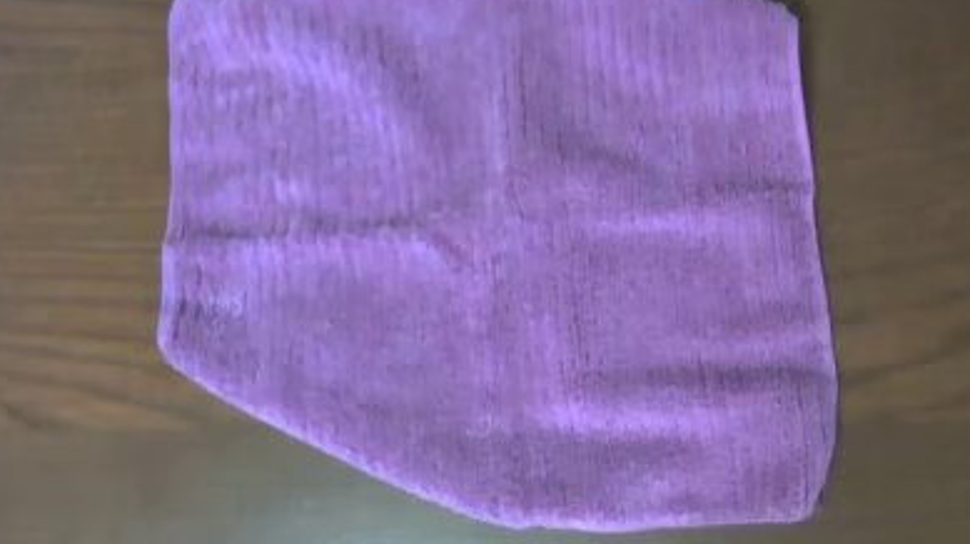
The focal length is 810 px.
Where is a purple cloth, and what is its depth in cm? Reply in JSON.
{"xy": [492, 263], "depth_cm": 37.0}
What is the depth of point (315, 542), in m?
0.38
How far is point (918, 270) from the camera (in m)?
0.35
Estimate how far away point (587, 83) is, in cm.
37.1
